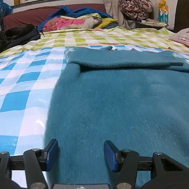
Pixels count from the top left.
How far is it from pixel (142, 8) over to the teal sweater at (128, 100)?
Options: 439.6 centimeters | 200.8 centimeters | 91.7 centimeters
200.8 centimeters
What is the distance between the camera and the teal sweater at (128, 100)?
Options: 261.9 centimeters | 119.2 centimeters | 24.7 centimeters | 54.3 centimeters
24.7 centimeters
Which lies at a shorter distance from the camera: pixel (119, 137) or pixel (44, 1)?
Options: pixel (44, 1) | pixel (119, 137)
pixel (119, 137)
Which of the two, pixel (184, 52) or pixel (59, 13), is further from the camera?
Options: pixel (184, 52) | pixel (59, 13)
pixel (59, 13)
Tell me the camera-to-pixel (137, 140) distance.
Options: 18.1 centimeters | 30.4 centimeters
18.1 centimeters
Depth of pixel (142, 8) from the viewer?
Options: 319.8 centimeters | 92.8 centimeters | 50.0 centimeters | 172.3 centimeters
172.3 centimeters
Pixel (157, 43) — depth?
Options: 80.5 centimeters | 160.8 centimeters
80.5 centimeters
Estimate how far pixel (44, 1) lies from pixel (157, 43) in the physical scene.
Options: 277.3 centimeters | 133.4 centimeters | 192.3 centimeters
192.3 centimeters
